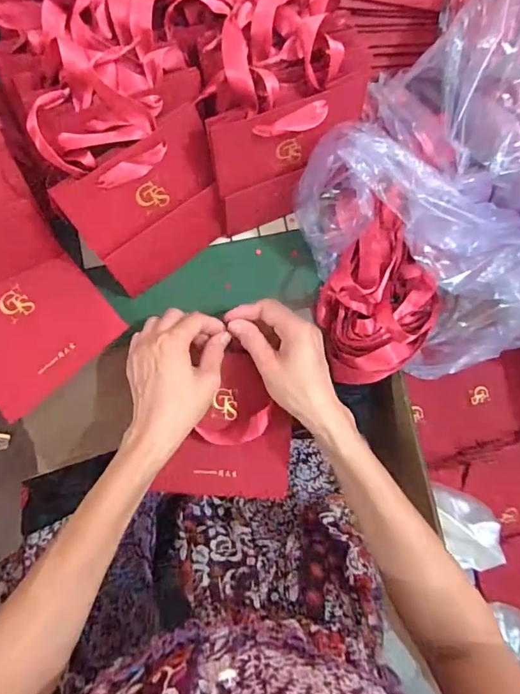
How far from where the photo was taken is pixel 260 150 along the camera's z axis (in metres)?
0.376

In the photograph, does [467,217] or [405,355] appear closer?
[467,217]

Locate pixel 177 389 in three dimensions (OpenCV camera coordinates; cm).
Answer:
(-7.0, 3.3, 38.0)

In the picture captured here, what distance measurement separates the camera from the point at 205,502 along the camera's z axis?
527 millimetres

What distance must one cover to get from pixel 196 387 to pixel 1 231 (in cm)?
23.3

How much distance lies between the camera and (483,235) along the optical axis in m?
0.419

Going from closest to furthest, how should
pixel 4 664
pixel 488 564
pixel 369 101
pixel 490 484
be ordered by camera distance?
pixel 4 664 < pixel 369 101 < pixel 488 564 < pixel 490 484

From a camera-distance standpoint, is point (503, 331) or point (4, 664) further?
point (503, 331)

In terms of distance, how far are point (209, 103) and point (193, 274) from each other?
0.167m

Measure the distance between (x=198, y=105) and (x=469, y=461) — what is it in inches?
28.47

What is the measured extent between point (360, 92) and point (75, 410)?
0.403 meters

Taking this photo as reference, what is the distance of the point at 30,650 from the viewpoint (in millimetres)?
330

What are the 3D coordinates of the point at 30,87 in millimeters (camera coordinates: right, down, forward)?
(-184, -207, 324)

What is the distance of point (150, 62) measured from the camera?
0.329 metres

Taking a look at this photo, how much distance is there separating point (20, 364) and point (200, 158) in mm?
256

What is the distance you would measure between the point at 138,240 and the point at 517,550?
786 millimetres

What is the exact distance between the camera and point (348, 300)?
45.0 centimetres

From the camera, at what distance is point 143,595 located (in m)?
0.441

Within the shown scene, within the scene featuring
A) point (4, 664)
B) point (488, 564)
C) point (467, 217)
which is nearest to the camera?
point (4, 664)

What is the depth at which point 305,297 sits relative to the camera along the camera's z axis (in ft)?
1.549

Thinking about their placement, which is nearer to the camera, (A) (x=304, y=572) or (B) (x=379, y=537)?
(B) (x=379, y=537)

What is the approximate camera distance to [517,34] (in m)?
0.366

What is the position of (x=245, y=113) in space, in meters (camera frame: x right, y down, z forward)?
(-0.012, -0.194, 0.350)
